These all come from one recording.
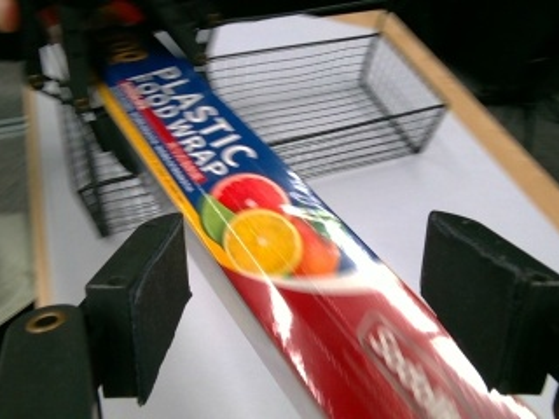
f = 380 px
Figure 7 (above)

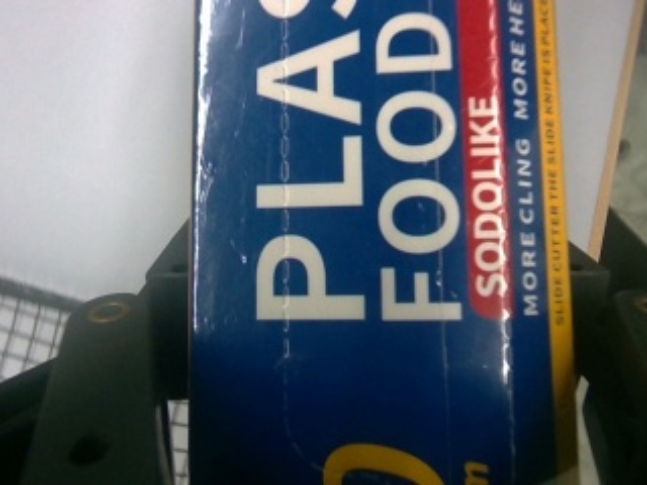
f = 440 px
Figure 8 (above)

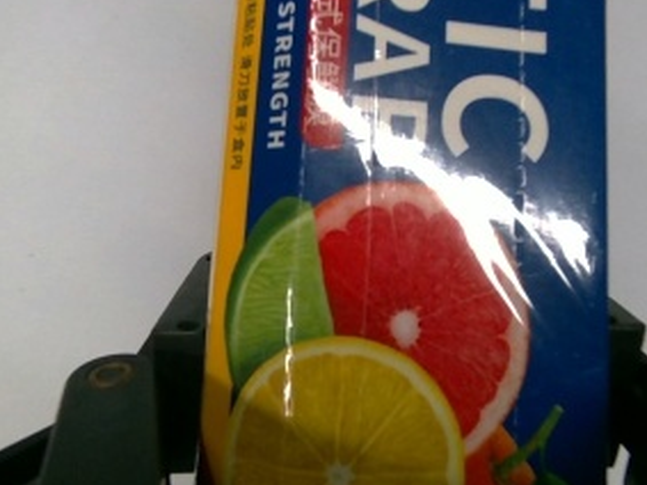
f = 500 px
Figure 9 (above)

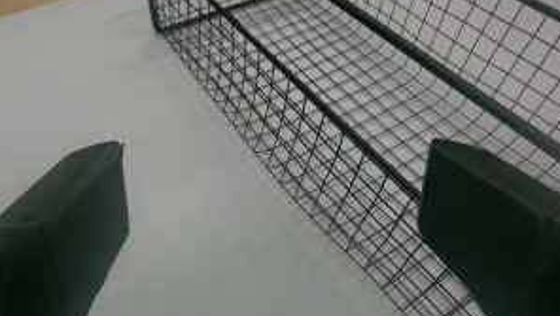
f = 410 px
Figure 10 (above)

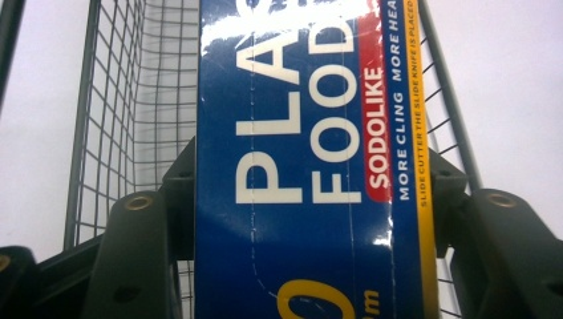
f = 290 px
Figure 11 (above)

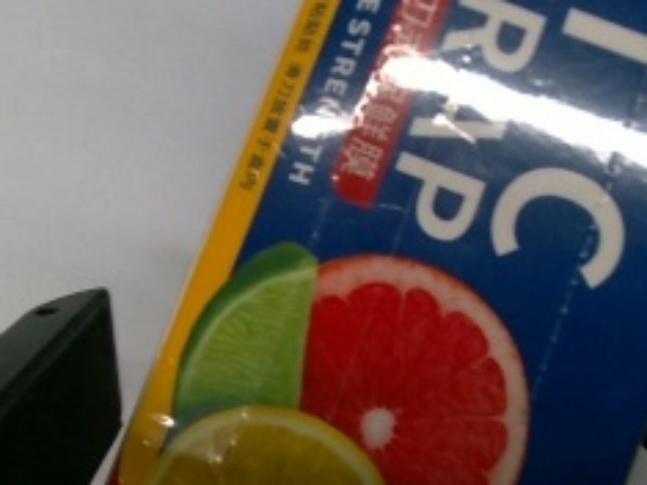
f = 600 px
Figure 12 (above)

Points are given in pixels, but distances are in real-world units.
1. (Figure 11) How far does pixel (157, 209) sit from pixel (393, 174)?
Somewhere around 2 inches.
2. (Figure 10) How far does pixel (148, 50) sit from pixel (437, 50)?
Best guess: 9 inches.
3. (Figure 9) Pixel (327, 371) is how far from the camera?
I'd say 3 inches.
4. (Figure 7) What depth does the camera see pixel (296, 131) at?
Its depth is about 18 inches.
